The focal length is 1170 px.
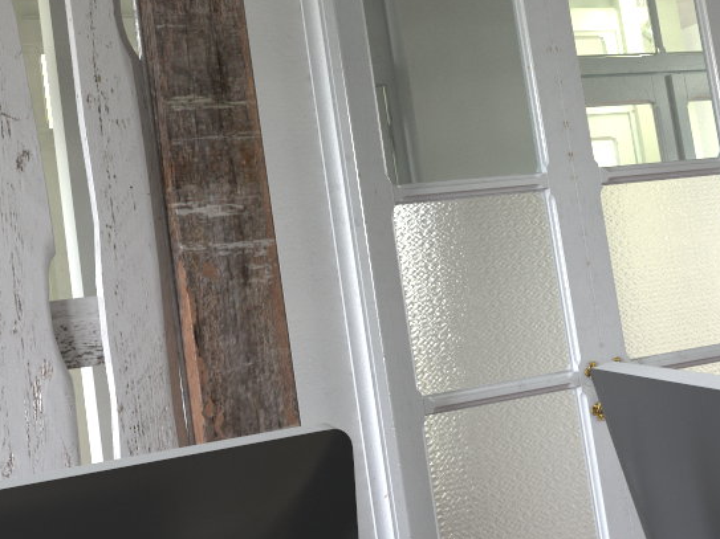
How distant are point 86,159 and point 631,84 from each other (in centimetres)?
124

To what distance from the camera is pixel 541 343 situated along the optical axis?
2.42m

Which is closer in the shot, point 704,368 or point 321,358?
point 321,358

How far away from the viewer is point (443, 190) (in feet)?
7.67

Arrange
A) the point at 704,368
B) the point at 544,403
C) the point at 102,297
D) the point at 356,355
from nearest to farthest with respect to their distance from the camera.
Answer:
the point at 102,297 → the point at 356,355 → the point at 544,403 → the point at 704,368

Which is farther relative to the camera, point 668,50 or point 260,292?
point 668,50

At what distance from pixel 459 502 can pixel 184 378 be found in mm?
605

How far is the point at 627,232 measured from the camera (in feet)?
8.37

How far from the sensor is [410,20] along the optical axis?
7.74ft

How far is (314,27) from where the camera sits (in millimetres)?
2181

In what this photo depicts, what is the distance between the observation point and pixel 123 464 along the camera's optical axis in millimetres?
843

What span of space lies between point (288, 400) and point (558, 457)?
0.63 meters

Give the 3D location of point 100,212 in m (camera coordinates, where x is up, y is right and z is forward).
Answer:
(0.10, -0.45, 2.02)

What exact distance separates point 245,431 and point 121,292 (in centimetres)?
32

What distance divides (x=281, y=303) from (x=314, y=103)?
0.38 meters

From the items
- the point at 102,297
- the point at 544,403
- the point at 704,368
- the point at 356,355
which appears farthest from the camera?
the point at 704,368

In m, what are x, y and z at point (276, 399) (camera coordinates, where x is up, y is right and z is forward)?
(-0.23, -0.15, 2.08)

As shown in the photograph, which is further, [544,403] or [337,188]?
[544,403]

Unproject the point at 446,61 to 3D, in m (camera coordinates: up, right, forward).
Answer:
(0.43, 0.18, 2.39)

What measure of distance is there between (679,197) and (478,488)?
2.67ft

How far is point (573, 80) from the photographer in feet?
8.24

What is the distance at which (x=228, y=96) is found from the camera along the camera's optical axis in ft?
6.89

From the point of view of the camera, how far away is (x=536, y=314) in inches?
95.5
